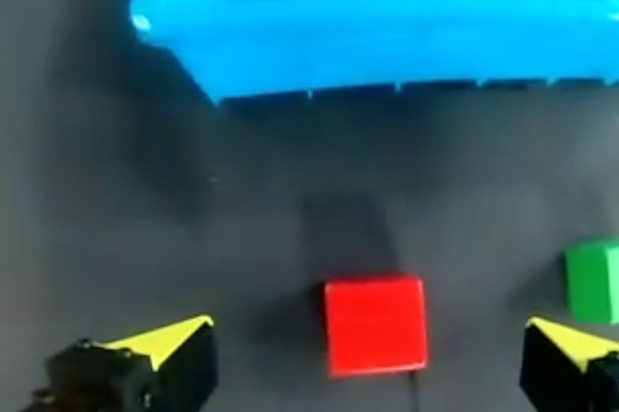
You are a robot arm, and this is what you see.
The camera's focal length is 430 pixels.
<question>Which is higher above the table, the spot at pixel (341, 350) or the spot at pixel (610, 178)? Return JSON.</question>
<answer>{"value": "spot at pixel (341, 350)"}</answer>
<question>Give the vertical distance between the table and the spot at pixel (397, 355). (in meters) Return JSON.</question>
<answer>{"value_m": 0.028}</answer>
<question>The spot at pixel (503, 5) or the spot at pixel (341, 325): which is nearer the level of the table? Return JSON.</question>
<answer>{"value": "spot at pixel (341, 325)"}</answer>
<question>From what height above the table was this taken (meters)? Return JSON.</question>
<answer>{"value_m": 0.158}</answer>
